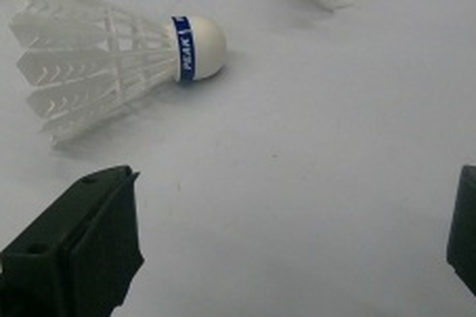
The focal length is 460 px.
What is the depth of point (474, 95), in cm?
16.7
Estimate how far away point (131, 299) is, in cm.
13.3
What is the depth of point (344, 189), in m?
0.148
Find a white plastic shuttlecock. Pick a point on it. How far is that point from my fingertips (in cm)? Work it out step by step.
Where the fingertips would meet: pixel (293, 209), depth ≈ 11.2 cm
White plastic shuttlecock: pixel (101, 53), depth ≈ 15.8 cm
Ahead = object depth − fingertip depth = 15.8 − 11.2 = 4.6 cm
Right of the fingertips ≈ -6.3 cm
Down from the fingertips ≈ -5.1 cm
Straight-line distance = √(ahead² + right² + down²) = √(4.6² + (-6.3)² + (-5.1)²) = 9.3 cm
